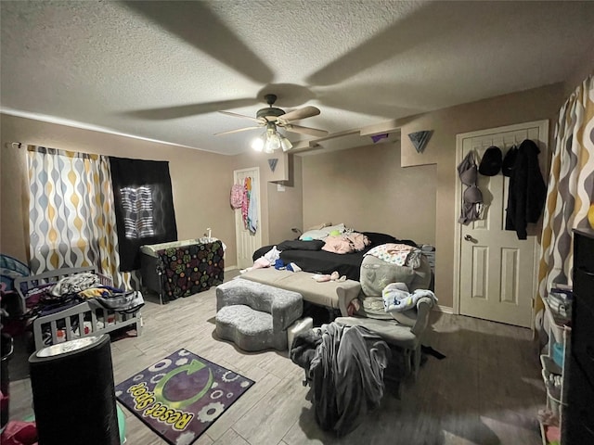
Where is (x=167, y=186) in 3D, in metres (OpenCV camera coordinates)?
(-2.13, -0.59, 3.99)

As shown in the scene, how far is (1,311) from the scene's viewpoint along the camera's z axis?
72.2 inches

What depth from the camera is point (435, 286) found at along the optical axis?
9.87 ft

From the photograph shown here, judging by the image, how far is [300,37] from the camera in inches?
61.9

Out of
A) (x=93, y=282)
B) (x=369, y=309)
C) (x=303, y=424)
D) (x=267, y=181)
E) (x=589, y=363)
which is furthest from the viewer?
(x=267, y=181)

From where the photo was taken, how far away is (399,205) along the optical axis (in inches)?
168

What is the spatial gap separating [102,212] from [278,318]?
2950mm

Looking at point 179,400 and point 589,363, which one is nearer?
point 589,363

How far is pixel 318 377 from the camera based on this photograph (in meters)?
1.45

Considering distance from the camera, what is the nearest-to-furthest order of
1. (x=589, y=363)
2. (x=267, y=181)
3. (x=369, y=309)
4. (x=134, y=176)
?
(x=589, y=363), (x=369, y=309), (x=134, y=176), (x=267, y=181)

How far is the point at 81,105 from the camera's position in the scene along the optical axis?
8.20 feet

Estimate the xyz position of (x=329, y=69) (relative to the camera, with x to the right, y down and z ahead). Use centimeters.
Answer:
(26, -123, 196)

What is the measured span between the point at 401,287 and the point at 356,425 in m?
1.03

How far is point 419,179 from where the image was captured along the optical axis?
4047 mm

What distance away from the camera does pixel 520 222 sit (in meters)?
2.39

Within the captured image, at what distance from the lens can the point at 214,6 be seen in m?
1.32

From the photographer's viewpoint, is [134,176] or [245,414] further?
[134,176]

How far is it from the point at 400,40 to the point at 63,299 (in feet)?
11.9

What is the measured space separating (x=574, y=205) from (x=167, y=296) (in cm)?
428

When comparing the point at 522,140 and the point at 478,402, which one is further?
the point at 522,140

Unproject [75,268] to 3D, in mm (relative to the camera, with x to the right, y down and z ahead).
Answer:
(-2734, 568, 2998)

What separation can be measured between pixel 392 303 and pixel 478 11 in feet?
6.40

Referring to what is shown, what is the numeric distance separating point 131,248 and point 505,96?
5012 millimetres
